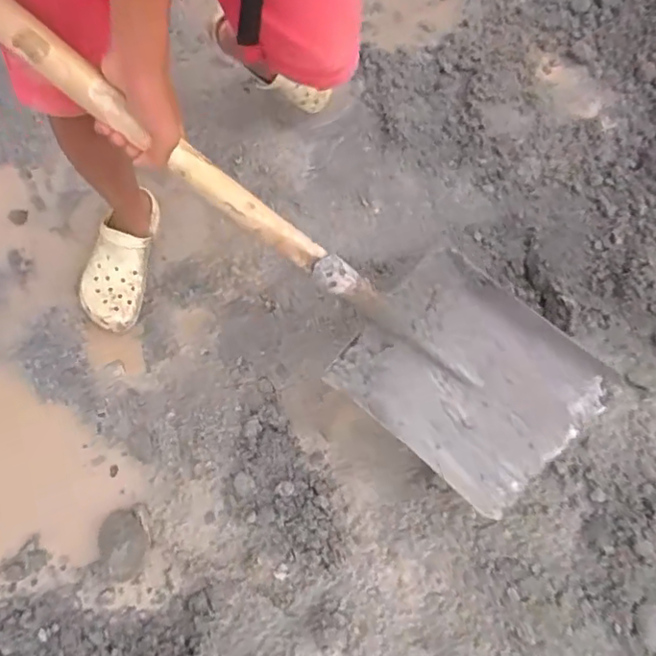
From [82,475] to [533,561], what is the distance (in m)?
0.650

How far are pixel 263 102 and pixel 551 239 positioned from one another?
1.952 feet

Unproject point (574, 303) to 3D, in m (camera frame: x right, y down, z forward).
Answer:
(0.395, -0.050, 1.071)

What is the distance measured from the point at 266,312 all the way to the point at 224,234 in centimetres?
17.3

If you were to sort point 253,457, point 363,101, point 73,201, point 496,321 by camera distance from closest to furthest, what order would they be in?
point 496,321 → point 253,457 → point 73,201 → point 363,101

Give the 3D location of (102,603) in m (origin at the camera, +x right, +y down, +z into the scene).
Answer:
(-0.329, 0.387, 0.840)

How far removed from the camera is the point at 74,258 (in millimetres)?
986

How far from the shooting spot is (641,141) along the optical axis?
1.229m

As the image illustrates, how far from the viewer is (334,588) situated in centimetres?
85.9

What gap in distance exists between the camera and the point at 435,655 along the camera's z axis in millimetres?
822

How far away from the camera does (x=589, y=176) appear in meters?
1.194

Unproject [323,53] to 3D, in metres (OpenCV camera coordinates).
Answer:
(-0.009, -0.269, 0.559)

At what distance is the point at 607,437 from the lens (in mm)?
974

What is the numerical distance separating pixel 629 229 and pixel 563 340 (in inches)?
17.17

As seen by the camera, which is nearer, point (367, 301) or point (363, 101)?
point (367, 301)

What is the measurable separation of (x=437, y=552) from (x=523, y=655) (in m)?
0.144

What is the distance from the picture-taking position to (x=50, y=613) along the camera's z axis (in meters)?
0.815

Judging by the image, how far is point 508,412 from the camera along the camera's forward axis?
819mm

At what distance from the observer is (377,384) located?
79.8 cm

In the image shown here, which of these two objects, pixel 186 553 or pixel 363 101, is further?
pixel 363 101

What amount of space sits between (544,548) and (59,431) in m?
0.718

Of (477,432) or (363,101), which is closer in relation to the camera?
(477,432)

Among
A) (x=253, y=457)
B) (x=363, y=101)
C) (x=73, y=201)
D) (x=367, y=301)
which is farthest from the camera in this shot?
(x=363, y=101)
